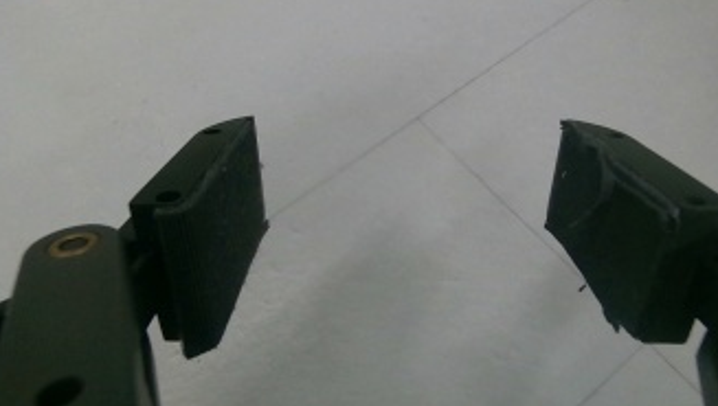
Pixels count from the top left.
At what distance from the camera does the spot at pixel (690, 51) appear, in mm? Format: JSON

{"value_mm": 154}

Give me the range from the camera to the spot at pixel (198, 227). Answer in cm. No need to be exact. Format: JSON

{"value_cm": 8}

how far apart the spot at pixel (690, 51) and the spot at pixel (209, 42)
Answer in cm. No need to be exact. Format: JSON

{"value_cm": 17}

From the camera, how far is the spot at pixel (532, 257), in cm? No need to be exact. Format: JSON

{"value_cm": 13}

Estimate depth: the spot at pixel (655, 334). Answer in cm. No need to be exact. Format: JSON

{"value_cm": 8}

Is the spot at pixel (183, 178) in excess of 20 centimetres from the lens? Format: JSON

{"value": false}

